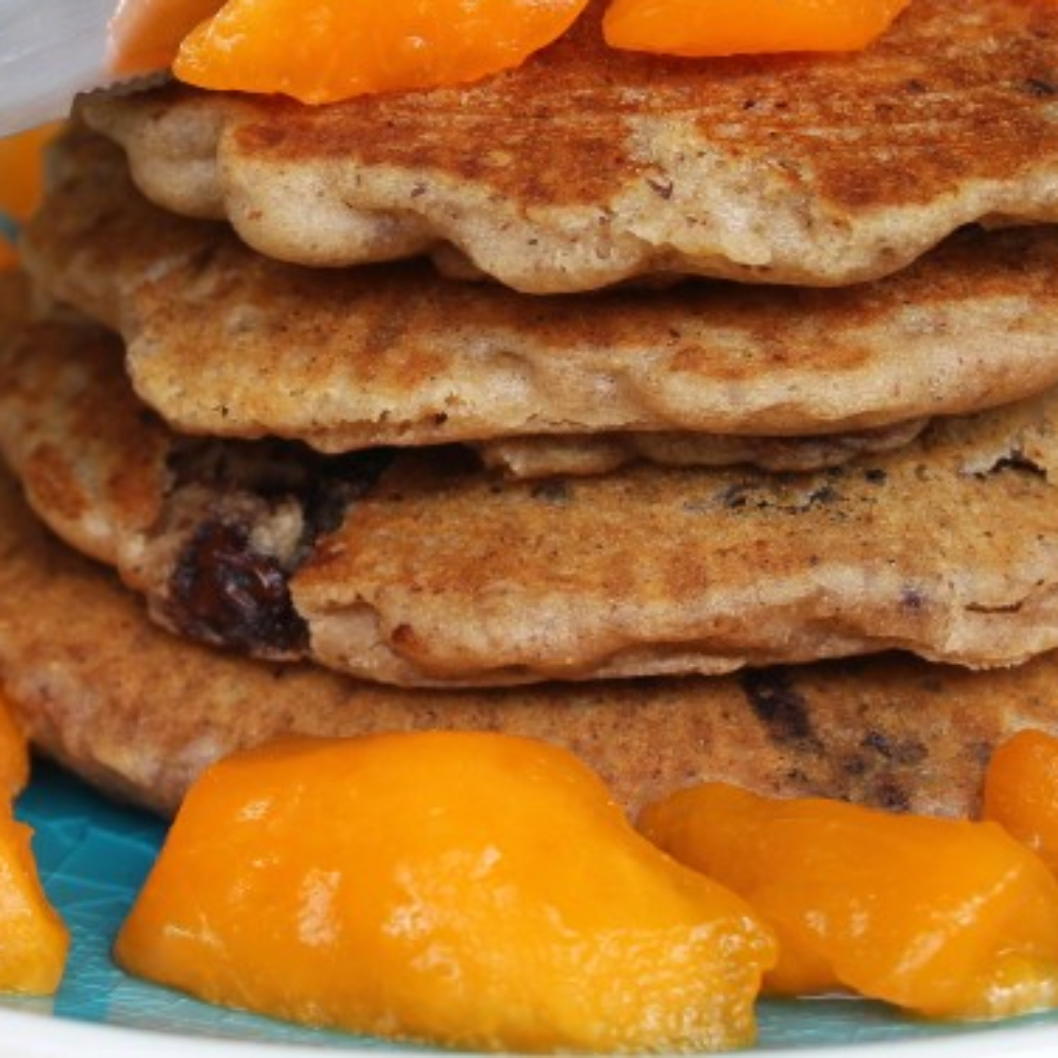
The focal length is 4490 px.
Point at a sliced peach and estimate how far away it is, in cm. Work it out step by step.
Position in the image: (443, 904)
Edges: (161, 856), (772, 955)
Span in pixels = sqrt((772 - 161)**2 + (955 - 856)**2) = 619 px
Physical span ~ 3.8 cm
Depth = focal length * physical span / span in pixels = 4490 * 3.8 / 619 = 27.6 cm
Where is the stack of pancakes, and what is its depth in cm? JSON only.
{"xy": [645, 406], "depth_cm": 29.5}
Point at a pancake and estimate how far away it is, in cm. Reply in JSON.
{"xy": [631, 735], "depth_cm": 30.1}
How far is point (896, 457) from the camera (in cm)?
30.7
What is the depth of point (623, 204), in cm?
29.2
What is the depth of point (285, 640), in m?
0.30
